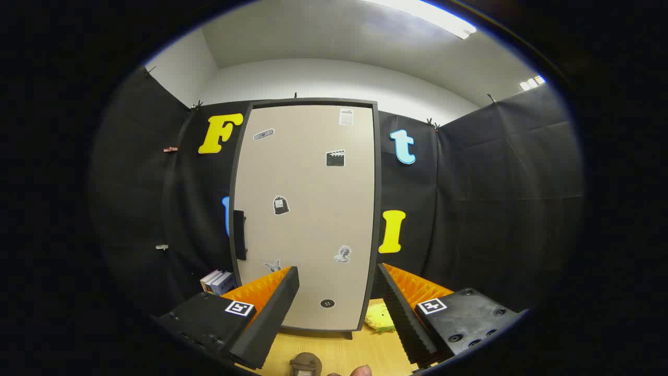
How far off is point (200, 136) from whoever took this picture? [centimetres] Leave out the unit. 74.0
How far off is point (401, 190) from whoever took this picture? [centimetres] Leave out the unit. 101.3
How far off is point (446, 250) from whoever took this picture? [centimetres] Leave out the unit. 84.4
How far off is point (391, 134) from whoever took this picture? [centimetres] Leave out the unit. 100.7
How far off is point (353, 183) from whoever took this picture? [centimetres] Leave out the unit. 39.3
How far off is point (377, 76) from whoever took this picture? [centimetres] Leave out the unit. 108.8
